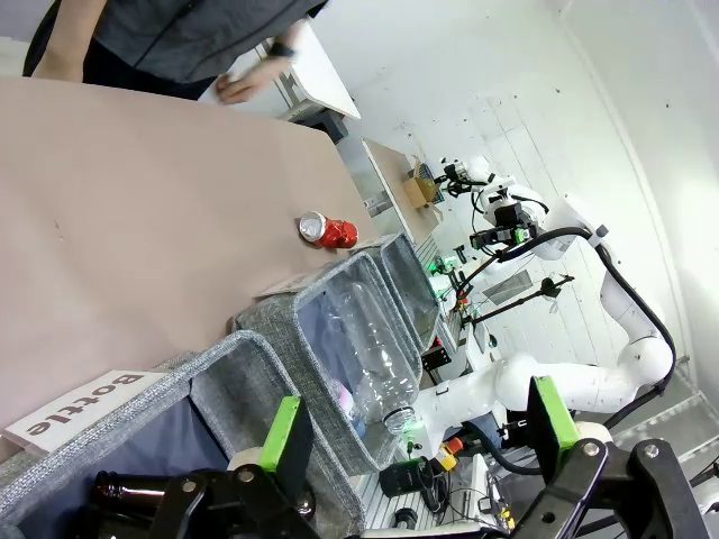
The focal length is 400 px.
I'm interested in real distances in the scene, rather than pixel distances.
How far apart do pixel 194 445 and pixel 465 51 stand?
13.146 ft

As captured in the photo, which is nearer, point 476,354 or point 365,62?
point 476,354

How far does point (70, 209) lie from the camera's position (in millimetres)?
280

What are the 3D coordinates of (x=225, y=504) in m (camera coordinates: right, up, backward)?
(-0.037, -0.056, -0.091)

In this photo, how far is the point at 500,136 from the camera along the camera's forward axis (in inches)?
131.97

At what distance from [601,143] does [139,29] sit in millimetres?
3548

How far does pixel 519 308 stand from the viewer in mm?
3381

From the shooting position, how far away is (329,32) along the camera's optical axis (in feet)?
10.229

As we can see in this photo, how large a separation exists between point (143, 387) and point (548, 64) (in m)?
3.946

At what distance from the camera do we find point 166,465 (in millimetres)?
281

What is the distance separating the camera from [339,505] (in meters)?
0.354

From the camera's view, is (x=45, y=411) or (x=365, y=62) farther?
(x=365, y=62)

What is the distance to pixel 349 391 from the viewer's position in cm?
60.9

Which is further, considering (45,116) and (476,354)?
(476,354)

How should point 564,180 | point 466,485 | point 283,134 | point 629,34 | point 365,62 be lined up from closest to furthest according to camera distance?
1. point 283,134
2. point 466,485
3. point 629,34
4. point 564,180
5. point 365,62

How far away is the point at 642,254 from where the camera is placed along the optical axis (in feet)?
9.426

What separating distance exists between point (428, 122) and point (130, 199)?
3663mm

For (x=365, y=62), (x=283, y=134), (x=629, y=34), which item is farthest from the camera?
(x=365, y=62)

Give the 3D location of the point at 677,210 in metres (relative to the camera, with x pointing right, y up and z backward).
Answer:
(2.220, 0.574, -2.270)

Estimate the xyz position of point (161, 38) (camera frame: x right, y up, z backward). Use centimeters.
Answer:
(-27.9, 34.0, -42.4)

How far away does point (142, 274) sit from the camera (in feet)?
1.111

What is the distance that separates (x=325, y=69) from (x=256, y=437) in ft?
4.945
